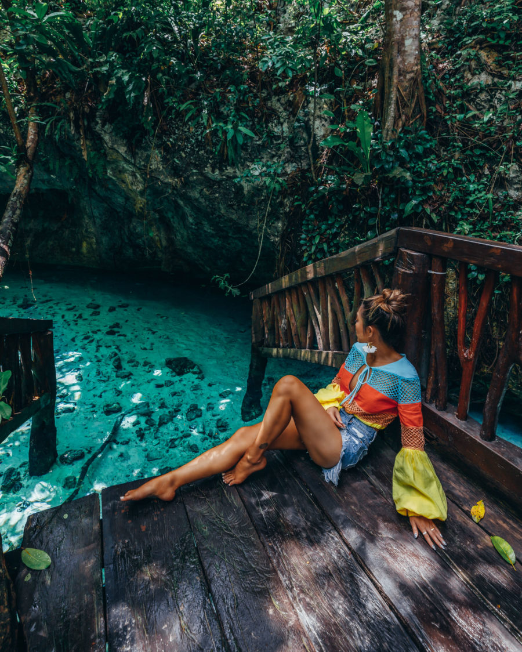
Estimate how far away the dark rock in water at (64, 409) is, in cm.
408.0
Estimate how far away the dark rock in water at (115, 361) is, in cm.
497.5
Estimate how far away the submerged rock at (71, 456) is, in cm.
350.0
